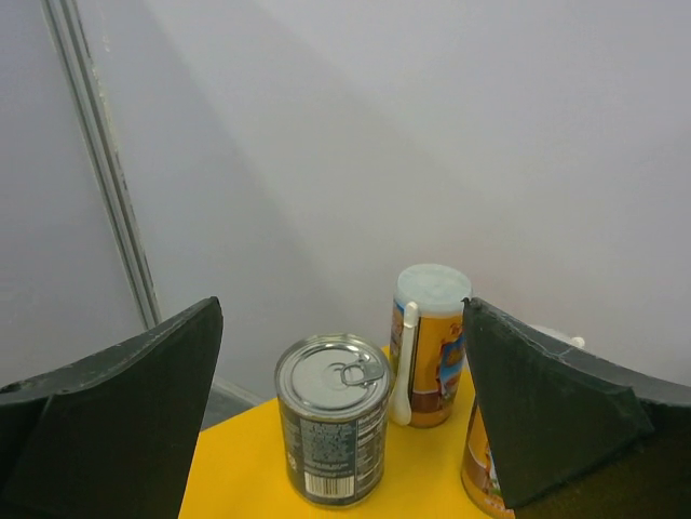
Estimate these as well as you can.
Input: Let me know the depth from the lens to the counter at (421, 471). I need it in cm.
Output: 35.6 cm
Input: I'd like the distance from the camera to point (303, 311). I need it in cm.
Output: 67.7 cm
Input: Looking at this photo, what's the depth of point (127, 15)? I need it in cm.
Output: 58.7 cm
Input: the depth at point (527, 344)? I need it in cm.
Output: 9.8 cm
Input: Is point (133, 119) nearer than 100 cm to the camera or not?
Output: yes
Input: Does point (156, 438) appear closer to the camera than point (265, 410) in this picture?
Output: yes
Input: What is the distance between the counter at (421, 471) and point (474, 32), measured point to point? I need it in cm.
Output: 39.9 cm
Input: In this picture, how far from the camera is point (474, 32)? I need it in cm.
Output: 39.4 cm
